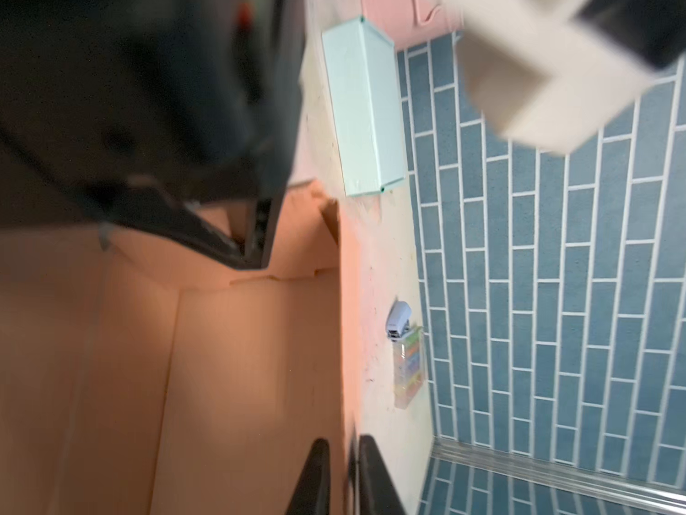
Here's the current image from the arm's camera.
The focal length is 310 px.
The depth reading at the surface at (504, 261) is 616mm.
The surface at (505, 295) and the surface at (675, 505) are 506mm apart.
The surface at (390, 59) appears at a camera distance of 377mm.
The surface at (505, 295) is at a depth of 632mm.
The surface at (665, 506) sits 593mm from the camera.
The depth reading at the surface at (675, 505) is 588mm.
